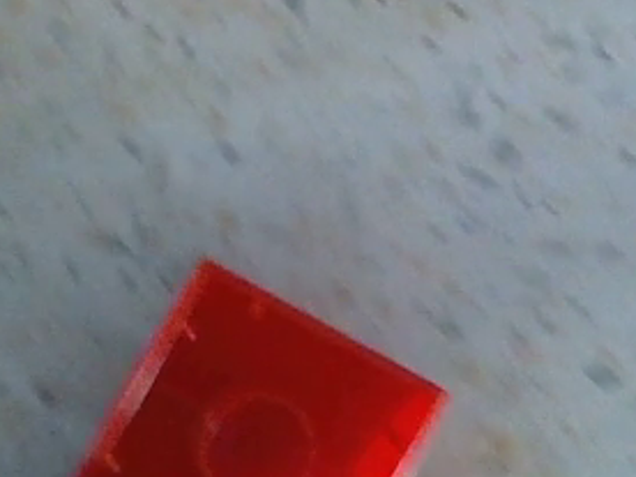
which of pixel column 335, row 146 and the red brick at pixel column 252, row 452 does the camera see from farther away Pixel column 335, row 146
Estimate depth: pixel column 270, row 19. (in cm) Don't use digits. Twelve centimetres
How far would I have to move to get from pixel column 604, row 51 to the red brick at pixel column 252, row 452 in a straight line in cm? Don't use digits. Eight centimetres
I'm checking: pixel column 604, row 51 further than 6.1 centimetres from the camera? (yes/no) Yes
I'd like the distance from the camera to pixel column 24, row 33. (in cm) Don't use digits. Twelve centimetres
